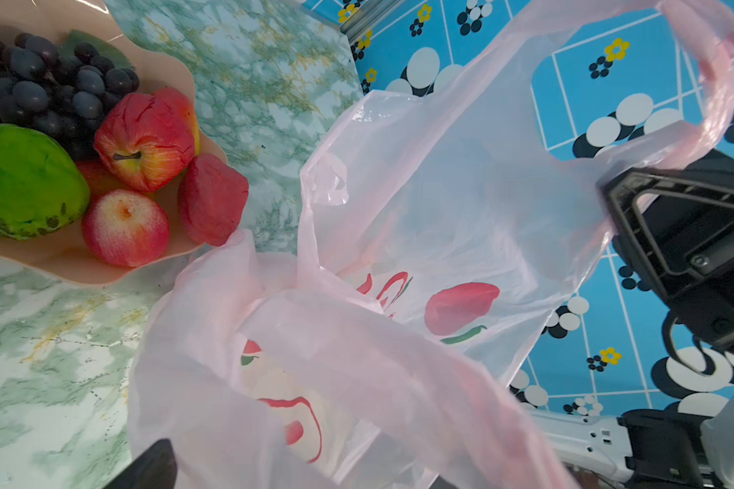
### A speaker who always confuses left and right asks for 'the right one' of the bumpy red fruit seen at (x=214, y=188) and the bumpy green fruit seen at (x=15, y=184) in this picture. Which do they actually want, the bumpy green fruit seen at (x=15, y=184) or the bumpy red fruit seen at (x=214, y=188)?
the bumpy green fruit

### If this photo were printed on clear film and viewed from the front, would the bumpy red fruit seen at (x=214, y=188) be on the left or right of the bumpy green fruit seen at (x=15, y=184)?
right

